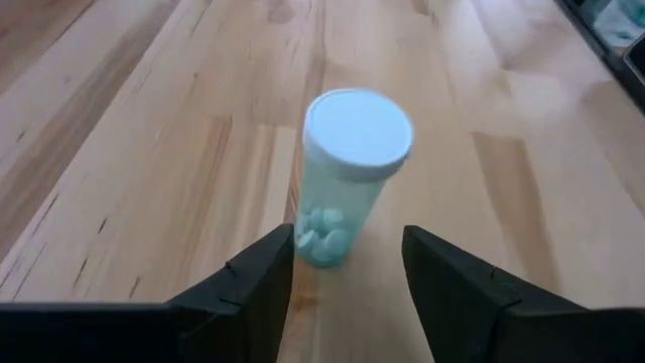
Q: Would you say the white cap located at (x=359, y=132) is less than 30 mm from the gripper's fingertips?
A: No.
